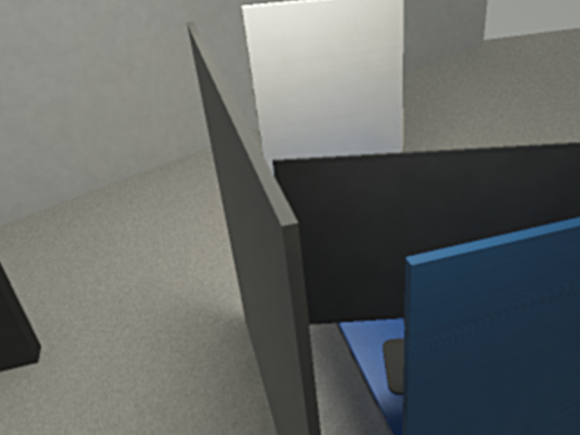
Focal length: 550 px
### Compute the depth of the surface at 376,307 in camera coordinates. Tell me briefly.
About 3.6 feet from the camera.

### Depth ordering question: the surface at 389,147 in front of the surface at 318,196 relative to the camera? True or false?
false

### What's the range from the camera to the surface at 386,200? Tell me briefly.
The camera is 3.2 feet from the surface at 386,200.

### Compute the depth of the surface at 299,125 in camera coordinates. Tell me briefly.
Maybe 6.5 feet.

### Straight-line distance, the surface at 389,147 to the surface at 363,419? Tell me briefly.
3.3 feet

